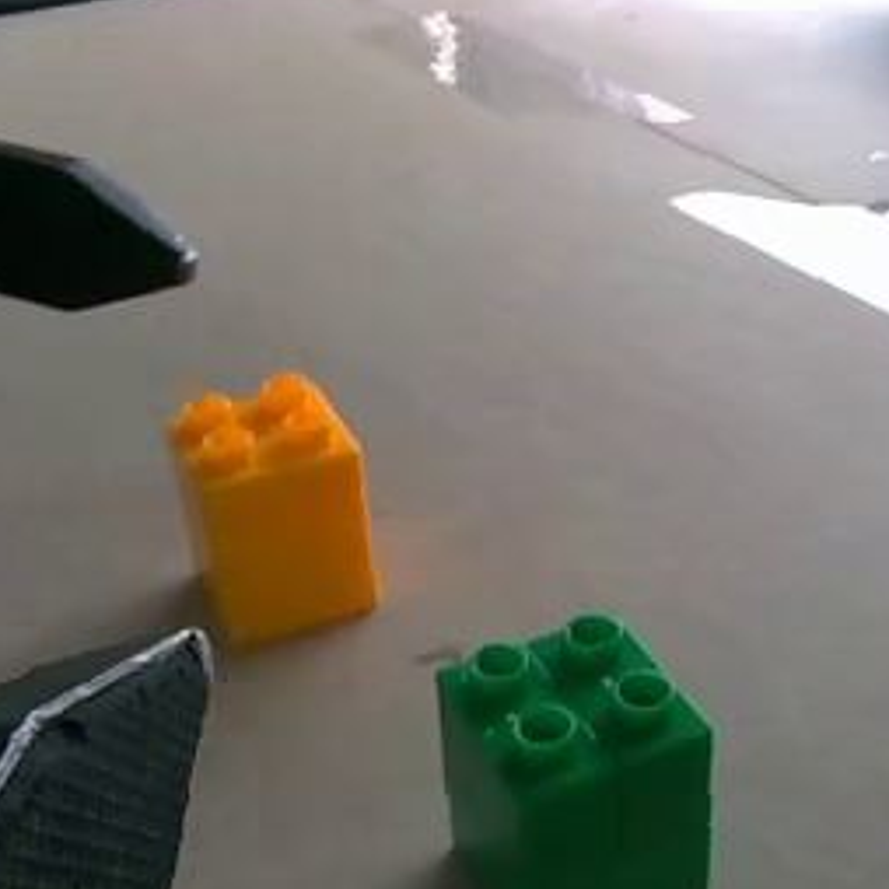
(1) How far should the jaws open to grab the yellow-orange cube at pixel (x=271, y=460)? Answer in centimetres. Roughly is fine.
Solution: 3 centimetres.
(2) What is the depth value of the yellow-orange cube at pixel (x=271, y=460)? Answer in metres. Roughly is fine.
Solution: 0.25 metres.
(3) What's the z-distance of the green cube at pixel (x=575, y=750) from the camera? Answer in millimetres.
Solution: 188 millimetres.
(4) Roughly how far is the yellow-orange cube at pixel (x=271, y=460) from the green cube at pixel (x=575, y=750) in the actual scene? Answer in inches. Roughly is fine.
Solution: 4 inches.
